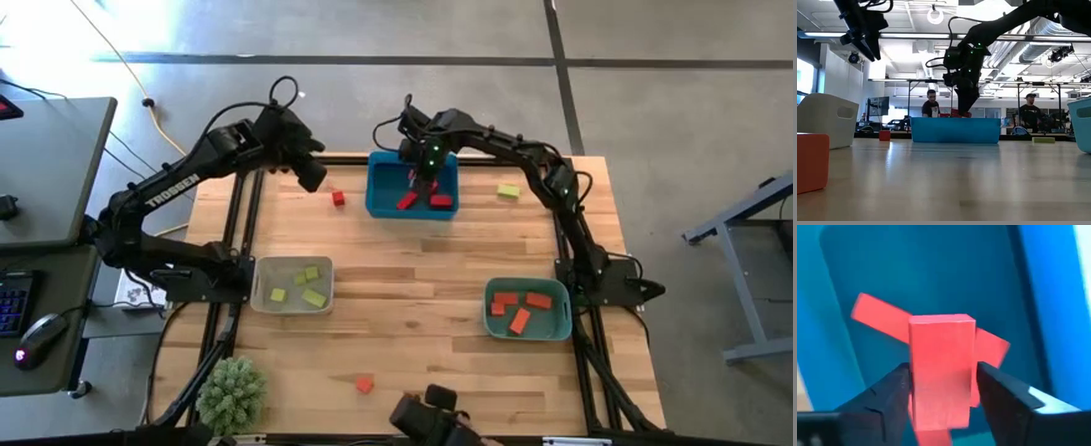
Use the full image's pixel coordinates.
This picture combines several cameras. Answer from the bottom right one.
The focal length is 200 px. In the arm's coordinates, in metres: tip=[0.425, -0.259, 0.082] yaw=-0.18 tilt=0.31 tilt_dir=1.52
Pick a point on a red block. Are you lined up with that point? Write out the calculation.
Red block: at (941, 369)
Where the gripper would land: (945, 370)
Gap right in the picture ~ -0.003 m
Gap up in the picture ~ 0.004 m
Picture right, in the arm's axes = (cos(yaw), sin(yaw)) = (cos(-0.18), sin(-0.18)) = (0.984, -0.179)
Picture up, in the arm's axes = (-sin(yaw), cos(yaw)) = (0.179, 0.984)
Move = gap right * picture right + gap up * picture up = -0.003 * (0.984, -0.179) + 0.004 * (0.179, 0.984) = (-0.002, 0.004) m
Target = tip + move = (0.425, -0.259) + (-0.002, 0.004) = (0.423, -0.255) m
Length of the move = sqrt((-0.002)**2 + 0.004**2) = 0.004 m
Lined up (within 0.02 m)? 0.004 < 0.02, so yes
